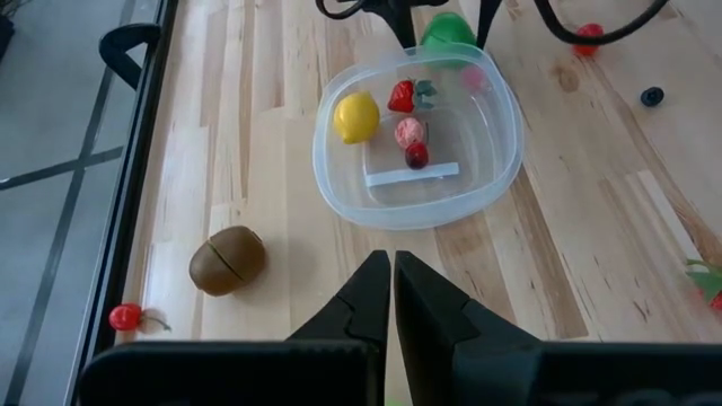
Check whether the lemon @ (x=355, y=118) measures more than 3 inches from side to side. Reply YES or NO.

NO

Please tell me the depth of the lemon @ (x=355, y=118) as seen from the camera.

Somewhere near 342 millimeters.

